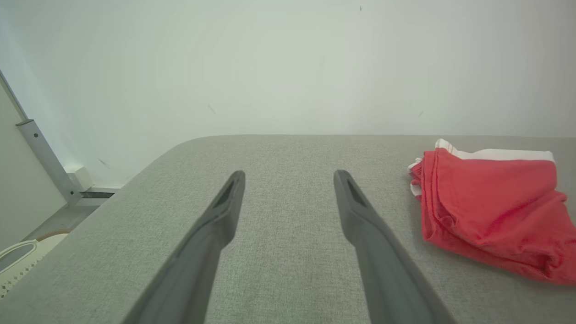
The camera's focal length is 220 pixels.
Operator: Find any garment. Give the pixel, then the depth in m. Return JSON.
Robot: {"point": [490, 212], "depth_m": 0.200}
Operator: What's the distance between the point at x=204, y=70 and the point at x=296, y=129 in m? Return JSON.
Robot: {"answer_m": 0.297}
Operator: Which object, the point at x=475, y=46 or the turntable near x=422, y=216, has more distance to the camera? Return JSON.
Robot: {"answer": null}
Operator: What's the distance to the point at x=321, y=162 from the camera position in m? Return JSON.
Robot: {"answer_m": 0.360}
